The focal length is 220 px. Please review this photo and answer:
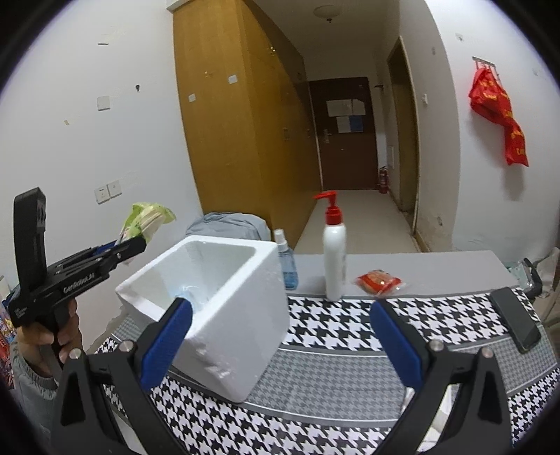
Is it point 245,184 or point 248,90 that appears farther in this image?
point 245,184

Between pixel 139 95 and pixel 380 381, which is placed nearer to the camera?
pixel 380 381

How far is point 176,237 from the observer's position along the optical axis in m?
1.407

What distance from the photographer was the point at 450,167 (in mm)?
998

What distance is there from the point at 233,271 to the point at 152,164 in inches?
48.90

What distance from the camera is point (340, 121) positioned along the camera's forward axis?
125.77 inches

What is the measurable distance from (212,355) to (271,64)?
212.8 cm

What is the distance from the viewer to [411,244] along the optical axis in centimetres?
182.6

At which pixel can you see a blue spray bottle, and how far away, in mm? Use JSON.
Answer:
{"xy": [287, 263], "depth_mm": 427}

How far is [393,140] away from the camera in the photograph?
2.485 m

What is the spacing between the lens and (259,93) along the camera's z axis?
1299 millimetres

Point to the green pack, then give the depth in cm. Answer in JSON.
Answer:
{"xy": [147, 219], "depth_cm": 20.0}

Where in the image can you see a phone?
(516, 320)

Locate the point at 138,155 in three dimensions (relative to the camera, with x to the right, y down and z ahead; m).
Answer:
(-0.877, -0.510, 1.034)

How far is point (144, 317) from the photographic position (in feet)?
0.631

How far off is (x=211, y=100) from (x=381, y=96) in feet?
9.403

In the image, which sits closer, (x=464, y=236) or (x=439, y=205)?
(x=464, y=236)

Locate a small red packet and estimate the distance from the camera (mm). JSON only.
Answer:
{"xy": [380, 282], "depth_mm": 373}

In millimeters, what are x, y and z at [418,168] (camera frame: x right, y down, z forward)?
(1302, -653, 1644)

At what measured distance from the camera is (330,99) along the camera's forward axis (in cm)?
305.2

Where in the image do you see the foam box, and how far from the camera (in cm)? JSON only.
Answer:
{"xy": [231, 315], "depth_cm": 19.9}

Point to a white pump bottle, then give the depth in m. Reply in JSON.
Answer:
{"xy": [334, 259], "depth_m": 0.345}

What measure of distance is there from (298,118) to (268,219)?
1.599 m
